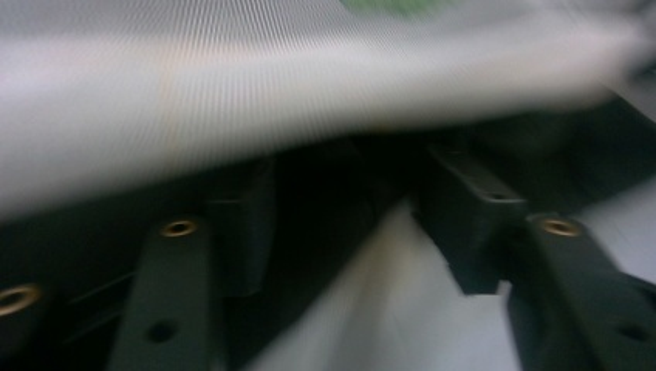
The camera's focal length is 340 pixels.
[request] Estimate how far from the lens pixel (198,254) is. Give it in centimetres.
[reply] 7.3cm
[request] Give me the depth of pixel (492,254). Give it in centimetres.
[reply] 8.0cm
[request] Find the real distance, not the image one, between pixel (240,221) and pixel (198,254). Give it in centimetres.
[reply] 1.2cm
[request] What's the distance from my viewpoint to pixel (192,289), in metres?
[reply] 0.064m
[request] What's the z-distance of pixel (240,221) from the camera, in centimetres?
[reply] 8.1cm
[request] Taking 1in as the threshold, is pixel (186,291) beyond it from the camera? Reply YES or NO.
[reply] YES
